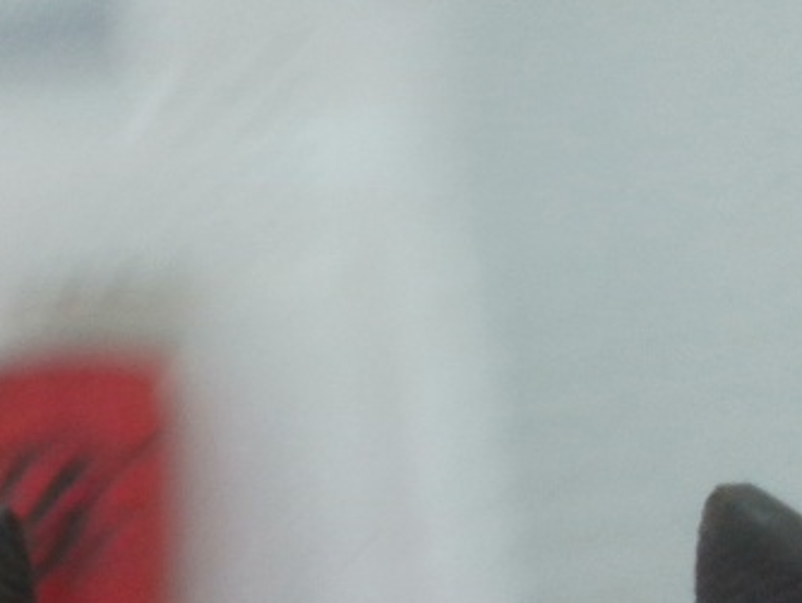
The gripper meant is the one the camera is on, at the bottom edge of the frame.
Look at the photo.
Query: The red soda can seen at (73,515): still ahead of the fingertips after they advance 20 centimetres in the direction they face?
Result: no
Query: Compute the lateral displacement of the red soda can seen at (73,515) from the center of the fingertips. Give it in cm.
Result: left: 6.8 centimetres
